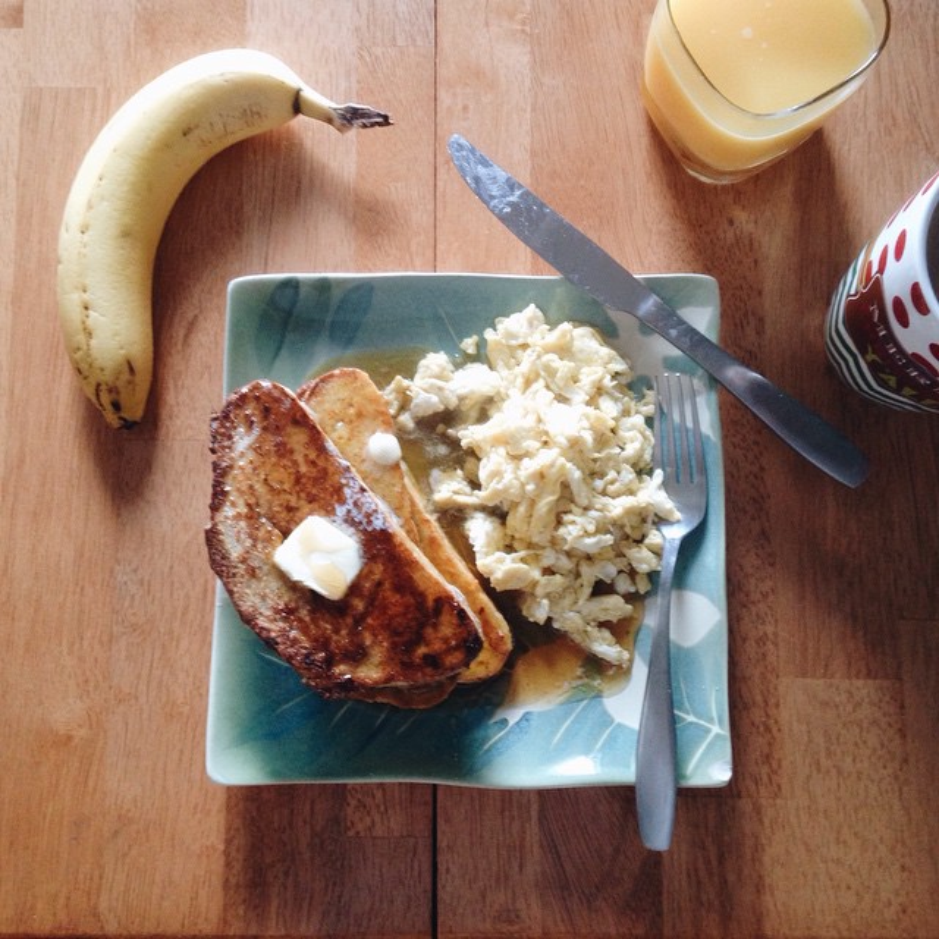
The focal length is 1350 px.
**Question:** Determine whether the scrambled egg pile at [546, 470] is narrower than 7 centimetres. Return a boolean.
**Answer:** False

